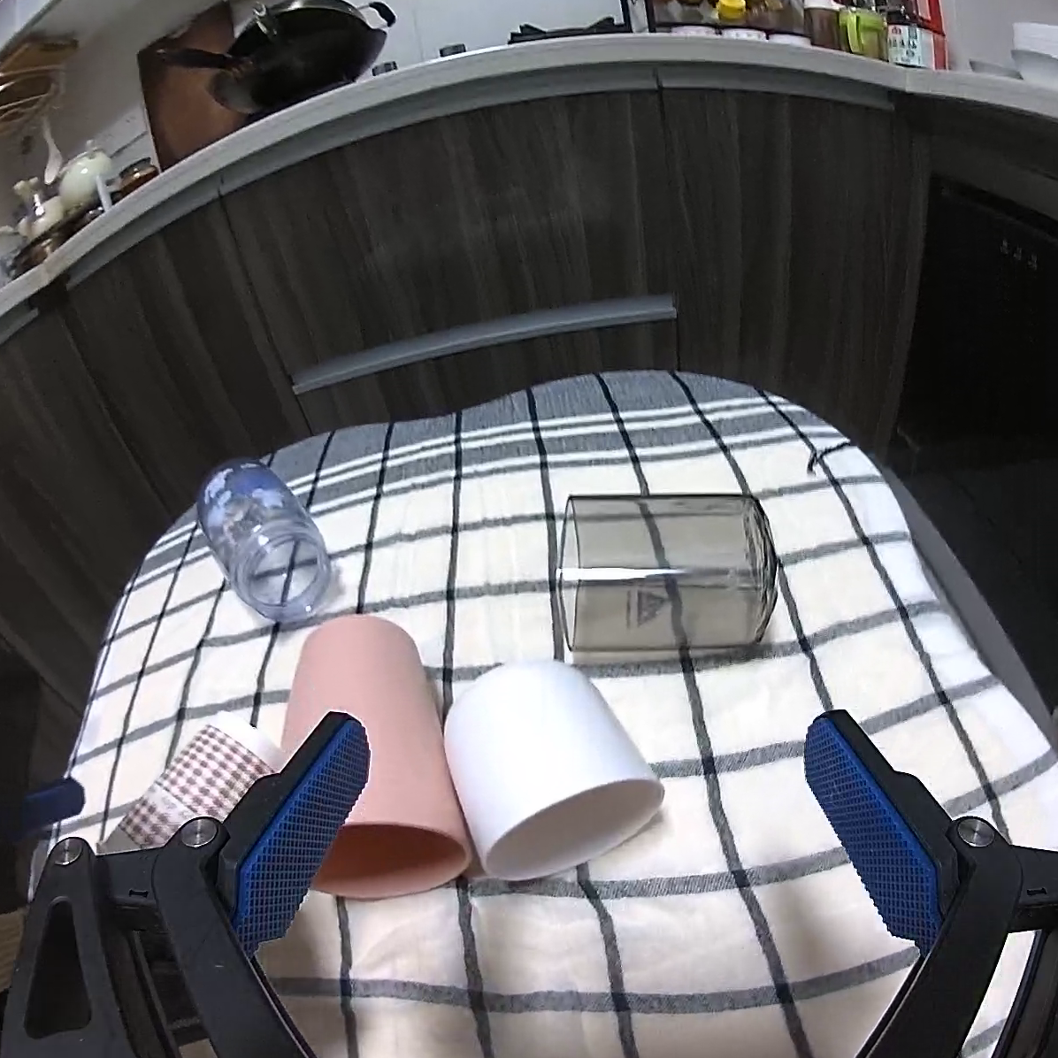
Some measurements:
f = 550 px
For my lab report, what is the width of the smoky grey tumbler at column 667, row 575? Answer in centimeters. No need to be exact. Approximately 9 cm.
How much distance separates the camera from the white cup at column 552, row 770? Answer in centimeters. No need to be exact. Approximately 15 cm.
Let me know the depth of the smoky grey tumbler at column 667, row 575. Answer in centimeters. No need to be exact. Approximately 23 cm.
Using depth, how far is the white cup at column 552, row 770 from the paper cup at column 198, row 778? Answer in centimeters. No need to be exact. Approximately 15 cm.
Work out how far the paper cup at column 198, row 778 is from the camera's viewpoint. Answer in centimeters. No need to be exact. Approximately 17 cm.
